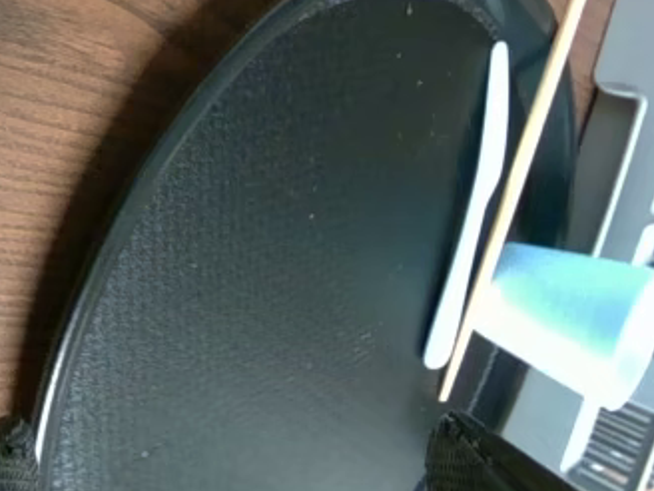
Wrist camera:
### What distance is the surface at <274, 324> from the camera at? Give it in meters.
0.259m

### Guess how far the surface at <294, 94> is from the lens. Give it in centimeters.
22.7cm

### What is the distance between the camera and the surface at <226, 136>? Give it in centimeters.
20.8cm

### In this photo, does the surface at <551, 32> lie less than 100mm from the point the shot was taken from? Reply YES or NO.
NO

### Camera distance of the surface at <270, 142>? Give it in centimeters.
22.6cm

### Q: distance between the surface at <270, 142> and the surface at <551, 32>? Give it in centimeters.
17.7cm

